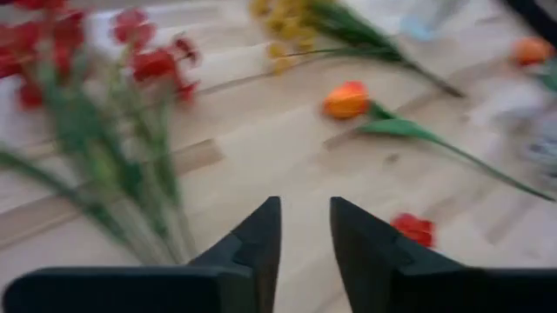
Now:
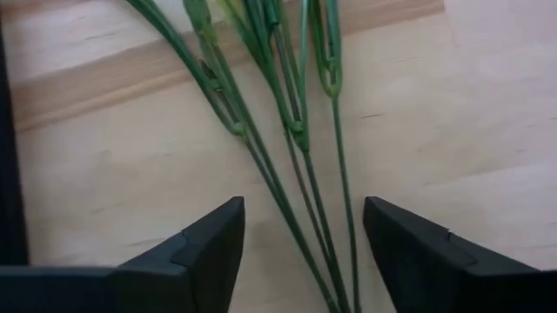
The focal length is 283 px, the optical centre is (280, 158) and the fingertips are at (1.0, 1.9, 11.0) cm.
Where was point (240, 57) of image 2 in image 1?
[116, 197]
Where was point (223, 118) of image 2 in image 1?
[114, 232]
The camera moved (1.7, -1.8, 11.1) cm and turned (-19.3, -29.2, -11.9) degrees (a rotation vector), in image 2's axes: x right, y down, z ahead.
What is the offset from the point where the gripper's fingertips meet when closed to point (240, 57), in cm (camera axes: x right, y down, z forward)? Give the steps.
In image 1: (116, 197)
Lens distortion: small, but there's too little parallax to triangulate reliably
Estimated depth ≈ 11.9 cm
Right of the camera = (x − centre x) × depth / focal length = (240 − 280) × 11.9 / 283 = -1.7 cm
Down from the camera = (y − centre y) × depth / focal length = (57 − 158) × 11.9 / 283 = -4.2 cm
Offset = (right, down, depth) − fingertips = (-1.7, -4.2, 11.9) − (1.0, 1.9, 11.0) = (-2.7, -6.1, 0.9) cm
Is that point where the fingertips would close? no
